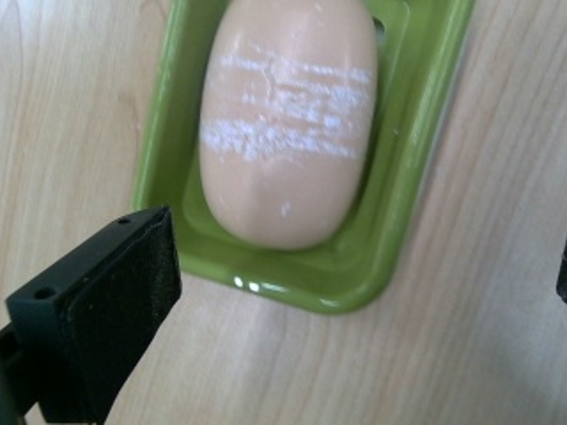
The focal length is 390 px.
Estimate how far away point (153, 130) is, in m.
0.127
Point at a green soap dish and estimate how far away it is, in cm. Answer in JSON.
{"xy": [326, 278], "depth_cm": 13.8}
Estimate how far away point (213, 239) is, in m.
0.145
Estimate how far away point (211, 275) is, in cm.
13.3
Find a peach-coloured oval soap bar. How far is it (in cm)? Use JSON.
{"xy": [293, 62], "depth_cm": 11.8}
